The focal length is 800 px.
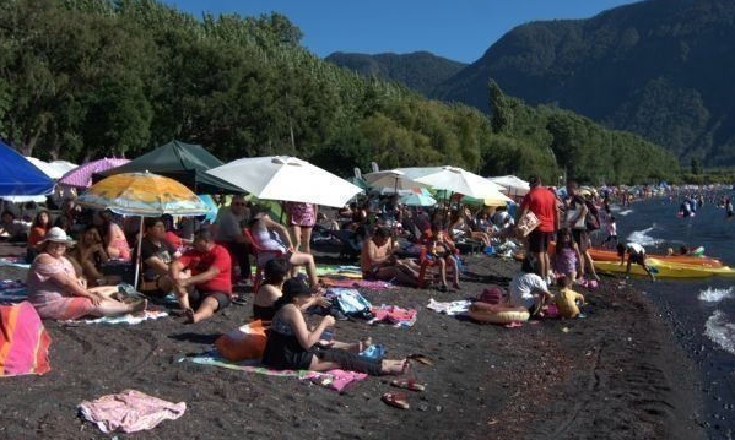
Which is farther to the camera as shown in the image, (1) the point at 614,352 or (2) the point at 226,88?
(2) the point at 226,88

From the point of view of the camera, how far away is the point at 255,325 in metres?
8.39

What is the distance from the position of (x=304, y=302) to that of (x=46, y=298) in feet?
9.48

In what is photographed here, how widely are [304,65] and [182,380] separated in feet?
180

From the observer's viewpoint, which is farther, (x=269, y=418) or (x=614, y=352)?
(x=614, y=352)

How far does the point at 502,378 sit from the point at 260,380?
2.93 metres

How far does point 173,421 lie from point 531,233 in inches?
336

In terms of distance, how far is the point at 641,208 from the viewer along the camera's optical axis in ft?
255

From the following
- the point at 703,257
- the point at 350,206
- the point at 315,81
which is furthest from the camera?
the point at 315,81

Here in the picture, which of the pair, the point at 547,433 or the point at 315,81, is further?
the point at 315,81

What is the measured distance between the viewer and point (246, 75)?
43586 mm

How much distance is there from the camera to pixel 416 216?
22267 mm

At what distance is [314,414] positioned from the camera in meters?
6.77

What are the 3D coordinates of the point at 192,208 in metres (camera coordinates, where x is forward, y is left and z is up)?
(10.81, 2.33, 0.14)

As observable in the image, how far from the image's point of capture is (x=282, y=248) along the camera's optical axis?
11854mm

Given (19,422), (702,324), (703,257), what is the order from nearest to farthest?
(19,422) < (702,324) < (703,257)

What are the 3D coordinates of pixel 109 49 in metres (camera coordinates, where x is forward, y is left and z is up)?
(36.02, 11.24, 7.44)

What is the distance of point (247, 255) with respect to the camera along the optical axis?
1225cm

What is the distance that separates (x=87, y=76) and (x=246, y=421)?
31.9m

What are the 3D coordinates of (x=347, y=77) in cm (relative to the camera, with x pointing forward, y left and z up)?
(6518, 154, 1147)

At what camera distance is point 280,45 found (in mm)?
65945

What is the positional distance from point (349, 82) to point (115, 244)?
170ft

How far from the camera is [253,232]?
1174 centimetres
